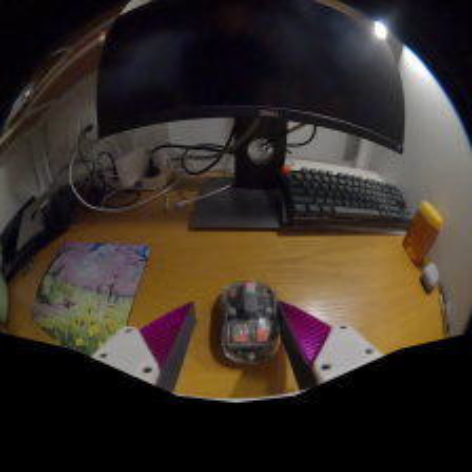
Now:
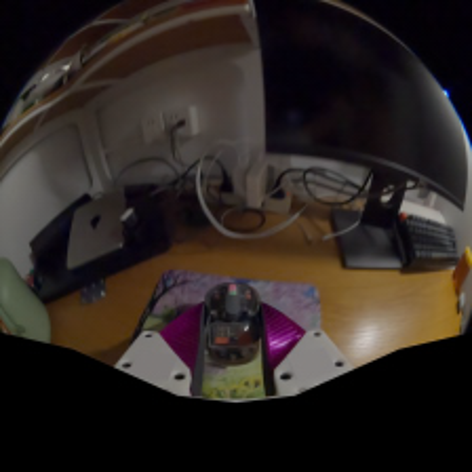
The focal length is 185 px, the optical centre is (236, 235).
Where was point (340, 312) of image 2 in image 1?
[166, 271]
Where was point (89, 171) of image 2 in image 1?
[37, 177]
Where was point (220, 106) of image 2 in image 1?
hidden
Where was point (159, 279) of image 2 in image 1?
[57, 249]
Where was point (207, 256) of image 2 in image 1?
[87, 229]
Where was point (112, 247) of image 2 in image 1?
[36, 230]
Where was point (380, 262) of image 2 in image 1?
[239, 221]
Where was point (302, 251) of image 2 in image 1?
[154, 218]
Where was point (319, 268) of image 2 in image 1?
[162, 231]
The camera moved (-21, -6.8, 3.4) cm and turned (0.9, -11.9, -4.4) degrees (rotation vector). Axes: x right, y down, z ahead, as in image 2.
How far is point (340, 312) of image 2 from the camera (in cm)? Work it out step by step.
Match in image 1: (166, 271)
Lens distortion: too large to triangulate
Depth ≈ 23.0 cm
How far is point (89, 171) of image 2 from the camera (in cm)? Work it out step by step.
Match in image 1: (37, 177)
Lens distortion: too large to triangulate
Depth ≈ 53.4 cm
